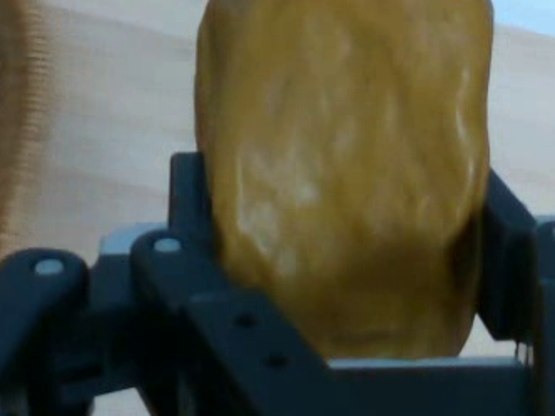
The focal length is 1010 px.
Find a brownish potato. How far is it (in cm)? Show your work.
Pixel: (346, 45)
Edges: (198, 128), (487, 136)
Apparent span = √((487 − 198)² + (136 − 128)²) = 289 px
True span ≈ 4.7 cm
Depth = focal length × true span / apparent span = 1010 × 4.7 / 289 = 16.4 cm
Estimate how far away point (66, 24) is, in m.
0.445
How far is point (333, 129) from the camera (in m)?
0.160
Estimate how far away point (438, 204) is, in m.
0.160
